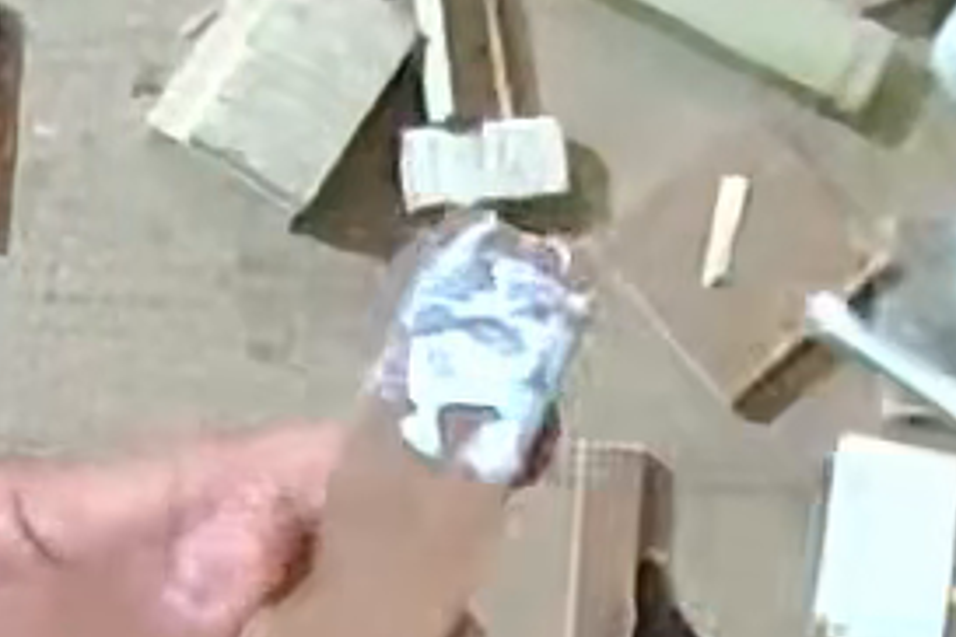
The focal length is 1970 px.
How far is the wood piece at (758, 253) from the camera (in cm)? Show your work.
Endpoints: (662, 337), (826, 176)
Real size ≈ 8.0 cm
Size in pixels = sqrt((826 - 662)^2 + (337 - 176)^2) = 230 px
Depth = focal length * real size / size in pixels = 1970 * 8.0 / 230 = 68.5 cm
